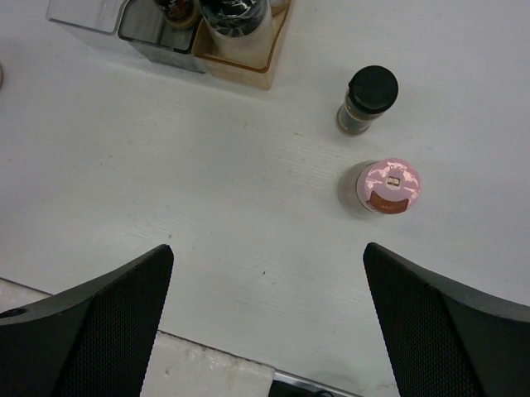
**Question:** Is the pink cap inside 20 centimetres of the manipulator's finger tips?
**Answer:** Yes

